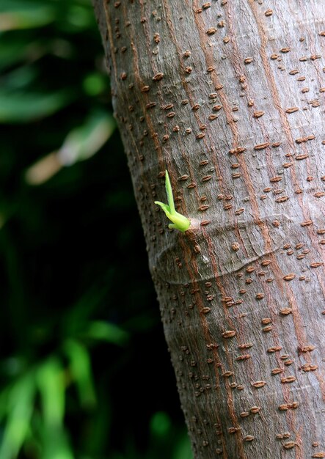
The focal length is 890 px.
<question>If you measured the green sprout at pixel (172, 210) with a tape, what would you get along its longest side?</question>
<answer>3.0 centimeters.</answer>
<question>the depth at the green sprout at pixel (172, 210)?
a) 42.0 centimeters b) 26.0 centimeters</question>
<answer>a</answer>
